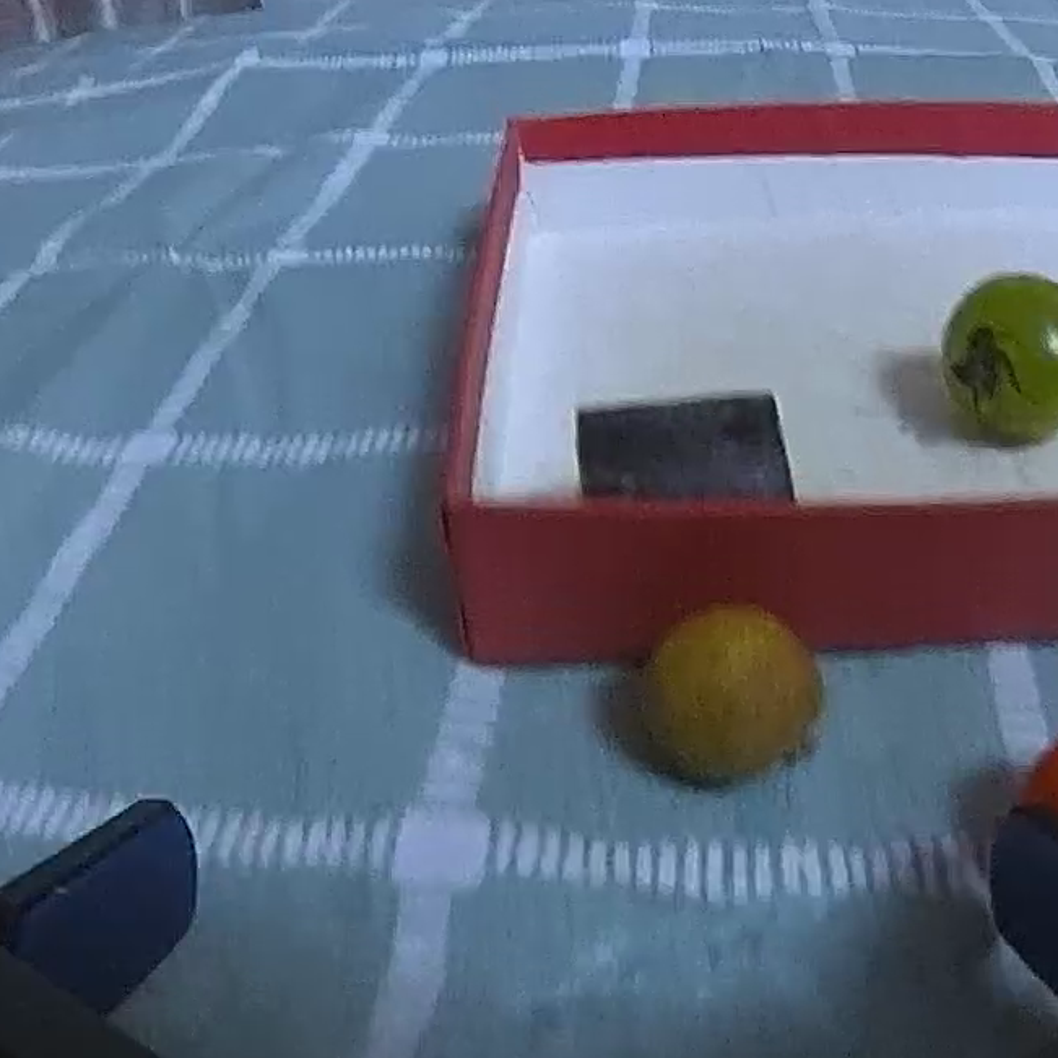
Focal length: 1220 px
**Question:** To push the green tomato @ 1021,343 aside, should the gripper travel along the left or right part of the frame?
**Answer:** right

**Question:** To set a block down between the small yellow-brown round fruit @ 732,696 and the green tomato @ 1021,343 in the image, which side of the green tomato @ 1021,343 should it go on, right or left?
**Answer:** left

